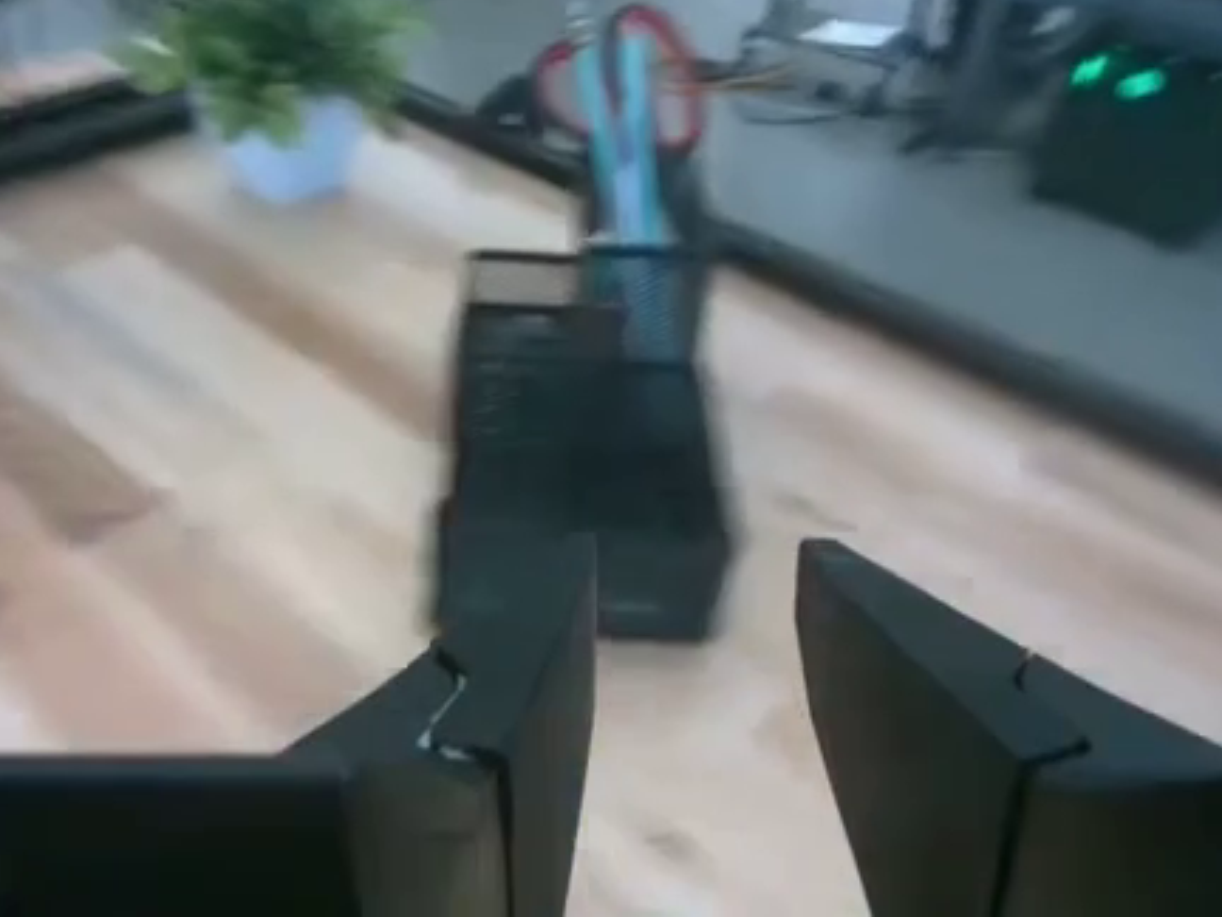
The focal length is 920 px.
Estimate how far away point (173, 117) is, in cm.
60.9
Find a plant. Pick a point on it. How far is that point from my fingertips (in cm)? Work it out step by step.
Where the fingertips would meet: pixel (706, 567), depth ~ 10.9 cm
Plant: pixel (281, 24), depth ~ 47.5 cm
Forward = object depth - fingertip depth = 47.5 - 10.9 = 36.6 cm
Right of the fingertips ~ -18.5 cm
Down from the fingertips ~ -21.9 cm
Total distance = sqrt(forward**2 + right**2 + down**2) = sqrt(36.6**2 + (-18.5)**2 + (-21.9)**2) = 46.5 cm
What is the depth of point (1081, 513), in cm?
41.2
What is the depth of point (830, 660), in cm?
9.2
